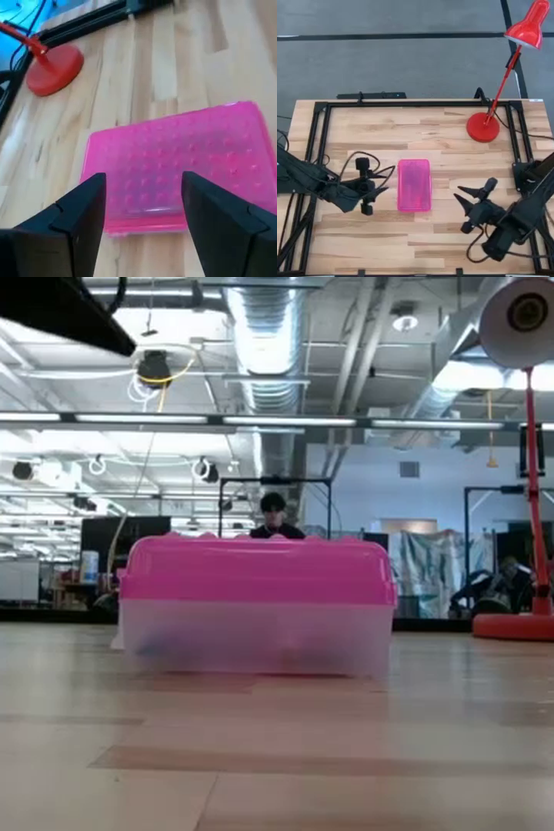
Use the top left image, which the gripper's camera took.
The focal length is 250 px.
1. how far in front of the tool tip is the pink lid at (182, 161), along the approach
13.4 centimetres
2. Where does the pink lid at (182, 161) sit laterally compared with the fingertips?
Right: 5.0 centimetres
